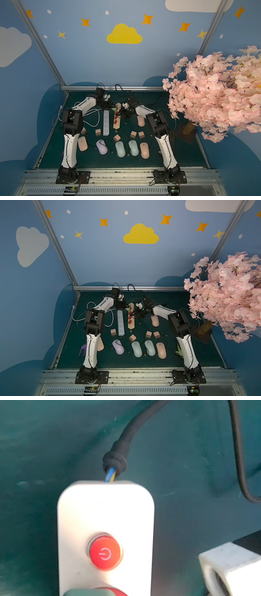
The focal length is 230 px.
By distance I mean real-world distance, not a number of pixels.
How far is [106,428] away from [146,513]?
6.5cm

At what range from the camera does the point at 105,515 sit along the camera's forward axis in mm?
106

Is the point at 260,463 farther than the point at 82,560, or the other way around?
the point at 260,463

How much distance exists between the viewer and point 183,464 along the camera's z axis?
218 millimetres

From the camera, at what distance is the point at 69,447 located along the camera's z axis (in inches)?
5.13

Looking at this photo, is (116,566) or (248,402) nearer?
(116,566)

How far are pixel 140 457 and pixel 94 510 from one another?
8.2 centimetres

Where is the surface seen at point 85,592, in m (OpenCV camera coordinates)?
(-0.019, 0.037, 0.094)

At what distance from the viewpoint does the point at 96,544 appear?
102 millimetres

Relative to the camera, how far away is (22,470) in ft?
0.363

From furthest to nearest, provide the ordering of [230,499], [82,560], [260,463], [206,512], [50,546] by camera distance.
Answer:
[260,463] > [230,499] > [206,512] > [50,546] > [82,560]

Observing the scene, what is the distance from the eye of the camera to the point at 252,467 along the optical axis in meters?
0.336

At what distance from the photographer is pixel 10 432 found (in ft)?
0.345

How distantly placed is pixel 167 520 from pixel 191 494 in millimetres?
41

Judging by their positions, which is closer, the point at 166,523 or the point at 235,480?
the point at 166,523

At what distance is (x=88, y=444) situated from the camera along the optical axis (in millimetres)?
140

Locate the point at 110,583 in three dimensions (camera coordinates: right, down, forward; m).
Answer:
(-0.010, 0.038, 0.109)

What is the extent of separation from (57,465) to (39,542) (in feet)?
0.135

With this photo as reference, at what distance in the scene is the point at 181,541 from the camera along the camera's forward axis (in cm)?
22.9

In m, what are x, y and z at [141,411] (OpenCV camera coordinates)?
(0.006, -0.052, 0.160)

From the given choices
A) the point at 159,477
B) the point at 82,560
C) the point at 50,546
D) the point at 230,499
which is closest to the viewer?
the point at 82,560

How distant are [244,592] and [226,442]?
0.188 m
